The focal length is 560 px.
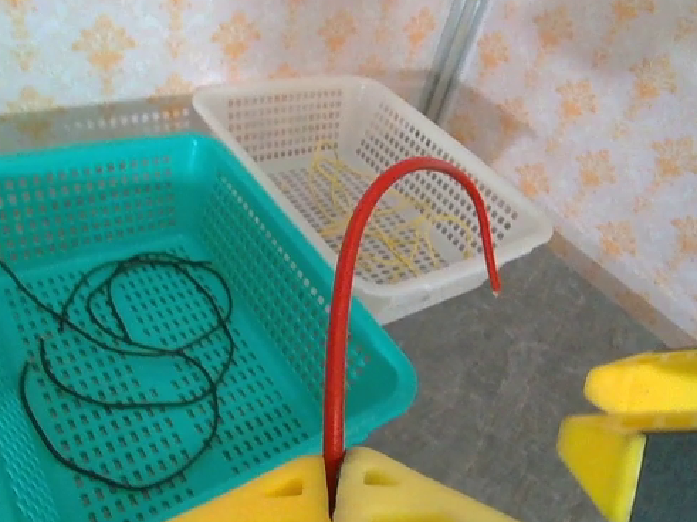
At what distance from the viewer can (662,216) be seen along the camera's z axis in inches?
26.65

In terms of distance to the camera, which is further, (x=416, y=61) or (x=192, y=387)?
(x=416, y=61)

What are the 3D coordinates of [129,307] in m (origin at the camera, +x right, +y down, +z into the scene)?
(-0.197, 0.042, 0.498)

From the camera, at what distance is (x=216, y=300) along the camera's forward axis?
52.8cm

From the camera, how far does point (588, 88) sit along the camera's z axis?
70.3cm

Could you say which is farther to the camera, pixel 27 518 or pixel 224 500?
pixel 27 518

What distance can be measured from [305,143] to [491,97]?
0.939 ft

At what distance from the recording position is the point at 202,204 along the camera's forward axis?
562mm

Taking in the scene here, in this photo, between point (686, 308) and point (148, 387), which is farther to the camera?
point (686, 308)

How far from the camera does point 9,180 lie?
1.502 feet

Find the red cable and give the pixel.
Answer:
(339, 345)

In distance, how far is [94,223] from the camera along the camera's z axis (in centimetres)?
52.0

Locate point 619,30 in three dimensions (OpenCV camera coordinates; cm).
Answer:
(31.5, -26.8, 65.8)

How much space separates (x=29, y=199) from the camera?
47.5 cm

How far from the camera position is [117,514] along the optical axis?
36.5cm

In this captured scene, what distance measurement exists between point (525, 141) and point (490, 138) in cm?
6.0

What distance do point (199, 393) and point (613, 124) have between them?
579mm
